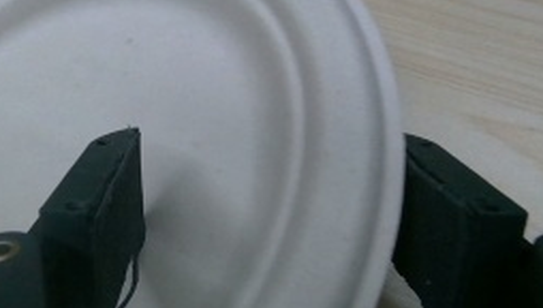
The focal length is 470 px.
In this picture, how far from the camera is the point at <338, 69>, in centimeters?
Roughly 11.9 cm.
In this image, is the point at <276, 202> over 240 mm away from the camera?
No
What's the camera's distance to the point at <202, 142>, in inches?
Depth: 5.3 in.
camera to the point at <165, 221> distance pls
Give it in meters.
The camera is 0.123 m from the point at <165, 221>.
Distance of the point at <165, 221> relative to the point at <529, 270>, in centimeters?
That's roughly 8.3 cm.
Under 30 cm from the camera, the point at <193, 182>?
Yes
